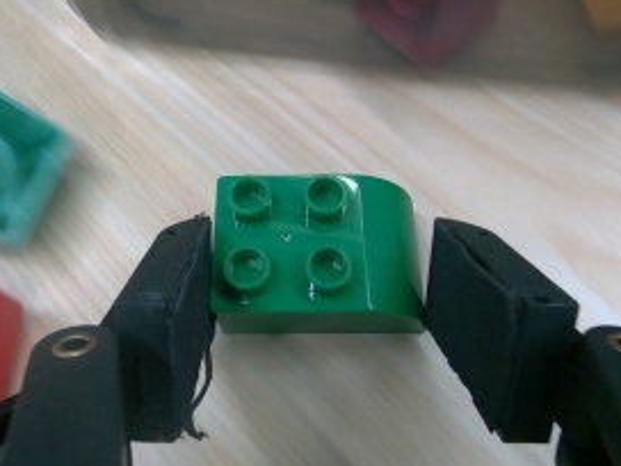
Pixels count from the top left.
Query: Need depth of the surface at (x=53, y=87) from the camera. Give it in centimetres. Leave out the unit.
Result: 14.6
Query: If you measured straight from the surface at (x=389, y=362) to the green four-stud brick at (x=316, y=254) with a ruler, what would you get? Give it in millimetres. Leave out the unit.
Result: 42
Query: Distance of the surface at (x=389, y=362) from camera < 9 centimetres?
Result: Nope
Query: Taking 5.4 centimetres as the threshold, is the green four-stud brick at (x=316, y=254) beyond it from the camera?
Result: Yep
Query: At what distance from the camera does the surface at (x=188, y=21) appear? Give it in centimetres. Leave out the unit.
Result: 13.7
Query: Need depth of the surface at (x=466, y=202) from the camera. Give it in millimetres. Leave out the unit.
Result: 134
